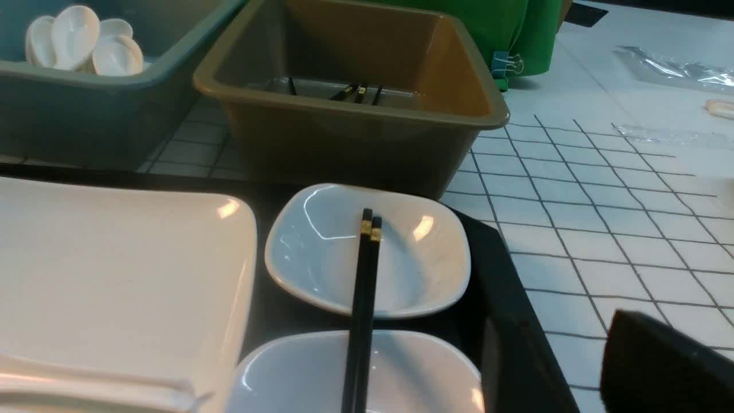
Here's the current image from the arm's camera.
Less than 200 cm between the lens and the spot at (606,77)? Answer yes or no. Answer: Yes.
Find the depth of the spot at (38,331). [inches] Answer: 10.7
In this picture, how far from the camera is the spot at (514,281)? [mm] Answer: 329
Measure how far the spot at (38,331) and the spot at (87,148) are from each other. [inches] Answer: 7.0
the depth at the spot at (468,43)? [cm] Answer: 51.7
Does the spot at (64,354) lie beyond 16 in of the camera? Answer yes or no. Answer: No.
